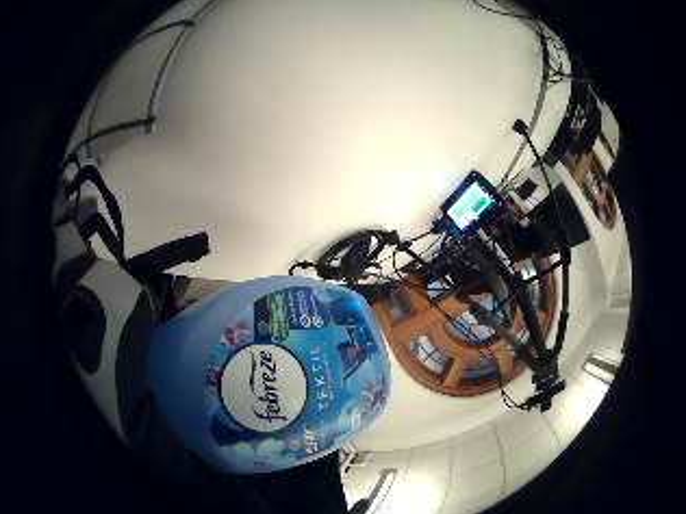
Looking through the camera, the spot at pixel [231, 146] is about 8.3 centimetres away.
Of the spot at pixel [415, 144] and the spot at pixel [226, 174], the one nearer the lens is the spot at pixel [226, 174].
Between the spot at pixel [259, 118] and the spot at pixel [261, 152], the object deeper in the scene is the spot at pixel [261, 152].
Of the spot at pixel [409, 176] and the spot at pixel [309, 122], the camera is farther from the spot at pixel [409, 176].
